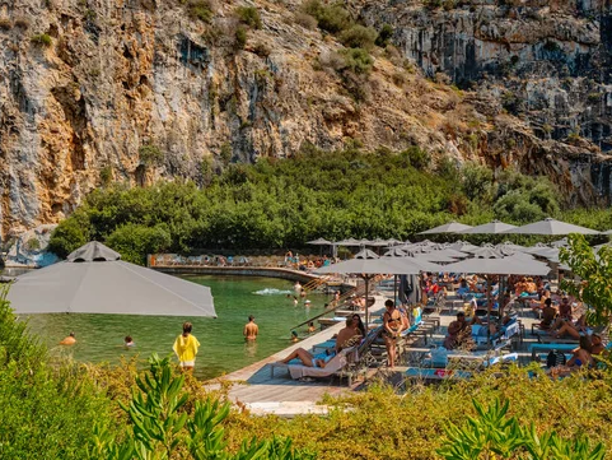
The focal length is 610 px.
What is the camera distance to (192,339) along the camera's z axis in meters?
9.37

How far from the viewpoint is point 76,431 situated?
10.4 ft

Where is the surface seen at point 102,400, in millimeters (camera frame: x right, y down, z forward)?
(-1262, 1057, 3794)

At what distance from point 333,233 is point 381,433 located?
33.0m

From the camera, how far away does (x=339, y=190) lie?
4544 cm

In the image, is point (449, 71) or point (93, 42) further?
point (449, 71)

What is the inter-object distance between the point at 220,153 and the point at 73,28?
46.2ft

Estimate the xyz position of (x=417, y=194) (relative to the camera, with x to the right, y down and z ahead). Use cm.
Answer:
(781, -249, 4294)

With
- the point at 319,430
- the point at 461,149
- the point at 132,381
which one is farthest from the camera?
the point at 461,149

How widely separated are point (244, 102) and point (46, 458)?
4928 centimetres

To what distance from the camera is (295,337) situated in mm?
15779

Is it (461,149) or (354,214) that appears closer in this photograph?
(354,214)

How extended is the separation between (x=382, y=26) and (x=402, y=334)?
55825mm

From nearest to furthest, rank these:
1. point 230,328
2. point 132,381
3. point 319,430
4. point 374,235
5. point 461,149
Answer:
point 319,430
point 132,381
point 230,328
point 374,235
point 461,149

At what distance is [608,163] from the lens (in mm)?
52831

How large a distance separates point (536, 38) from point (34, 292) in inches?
2310

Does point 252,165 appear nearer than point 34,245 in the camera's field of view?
No

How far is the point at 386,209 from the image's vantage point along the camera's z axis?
4110 cm

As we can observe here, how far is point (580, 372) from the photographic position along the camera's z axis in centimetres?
570

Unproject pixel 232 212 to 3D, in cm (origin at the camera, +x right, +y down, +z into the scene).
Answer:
(-470, -113, 3907)

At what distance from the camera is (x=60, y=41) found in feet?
145

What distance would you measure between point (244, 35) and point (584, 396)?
4982 centimetres

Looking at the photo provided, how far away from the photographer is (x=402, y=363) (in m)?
10.9
